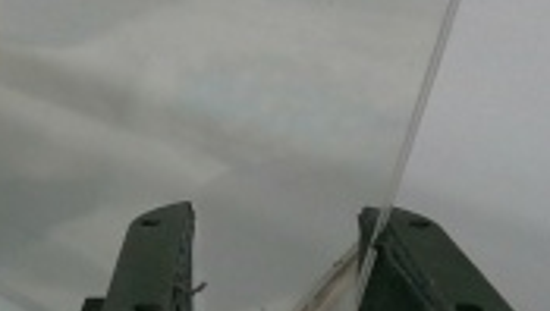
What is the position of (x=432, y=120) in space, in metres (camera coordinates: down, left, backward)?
(-0.009, -0.043, -0.196)

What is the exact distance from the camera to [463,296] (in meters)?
0.080

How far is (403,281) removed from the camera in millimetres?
88

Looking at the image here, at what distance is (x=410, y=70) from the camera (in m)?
0.212

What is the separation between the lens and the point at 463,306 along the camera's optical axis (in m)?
0.078

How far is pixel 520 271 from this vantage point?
0.535 feet

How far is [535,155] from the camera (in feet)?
0.613

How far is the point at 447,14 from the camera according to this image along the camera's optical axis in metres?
0.226

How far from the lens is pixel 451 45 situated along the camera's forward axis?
0.217m

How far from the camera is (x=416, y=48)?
21.7 centimetres

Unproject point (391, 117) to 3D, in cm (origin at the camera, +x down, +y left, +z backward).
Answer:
(-1.0, -3.3, -20.1)
